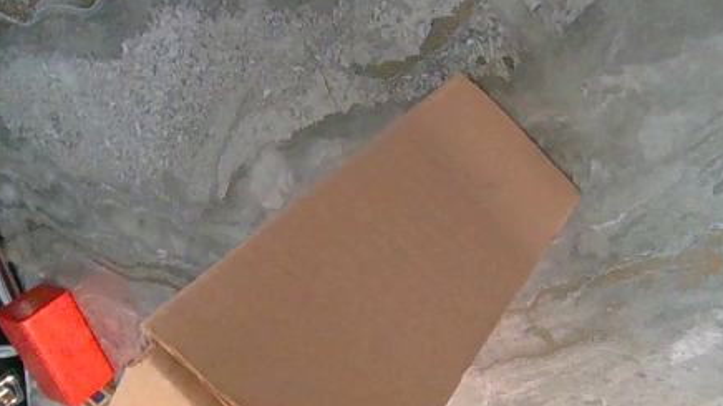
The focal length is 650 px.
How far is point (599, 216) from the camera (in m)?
0.15
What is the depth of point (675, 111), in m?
0.13
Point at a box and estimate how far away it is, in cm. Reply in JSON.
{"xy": [295, 375], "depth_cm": 9.1}
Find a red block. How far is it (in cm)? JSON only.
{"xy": [45, 325], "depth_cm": 33.0}
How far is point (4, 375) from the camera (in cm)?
42.0
